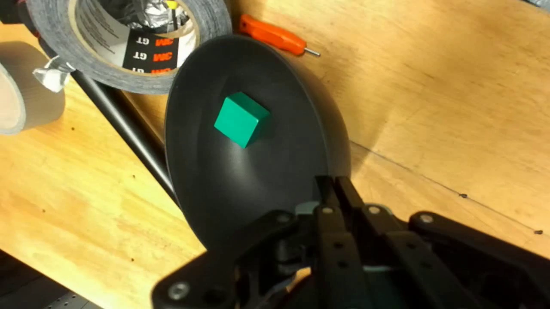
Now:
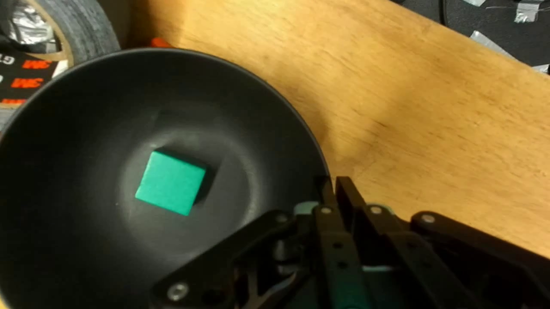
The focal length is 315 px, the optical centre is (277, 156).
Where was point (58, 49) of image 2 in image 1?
[175, 28]
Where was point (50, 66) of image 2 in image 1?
[174, 42]
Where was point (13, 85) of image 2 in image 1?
[154, 59]
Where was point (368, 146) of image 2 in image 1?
[417, 94]
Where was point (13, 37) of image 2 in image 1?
[146, 23]
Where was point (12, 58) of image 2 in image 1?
[147, 39]
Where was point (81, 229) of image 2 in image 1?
[203, 159]
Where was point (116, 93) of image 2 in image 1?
[227, 63]
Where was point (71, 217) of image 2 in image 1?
[197, 151]
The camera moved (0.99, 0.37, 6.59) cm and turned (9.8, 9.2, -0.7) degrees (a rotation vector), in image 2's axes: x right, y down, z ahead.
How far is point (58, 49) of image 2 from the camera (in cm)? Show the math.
Same point in image 1: (175, 28)
Lens distortion: small
Corrected for the turn = (175, 28) rotated by (-9.8, -9.2, 0.7) degrees = (124, 80)
Disparity in x = 124 - 58 = 66 px
Pixels from centre = 124 - 277 = -153 px
Depth = (focal length × move right - pixels from centre × move ahead) / disparity = (315 × 0.99 - (-153) × 6.59) / 66 = (311.85 - (-1008.27)) / 66 = 1320.12 / 66 = 20.0 cm
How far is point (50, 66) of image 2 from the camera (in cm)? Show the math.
Same point in image 1: (174, 42)
Lens distortion: small
Corrected for the turn = (174, 42) rotated by (-9.8, -9.2, 0.7) degrees = (122, 93)
Disparity in x = 122 - 50 = 72 px
Pixels from centre = 122 - 277 = -155 px
Depth = (focal length × move right - pixels from centre × move ahead) / disparity = (315 × 0.99 - (-155) × 6.59) / 72 = (311.85 - (-1021.45)) / 72 = 1333.3 / 72 = 18.5 cm
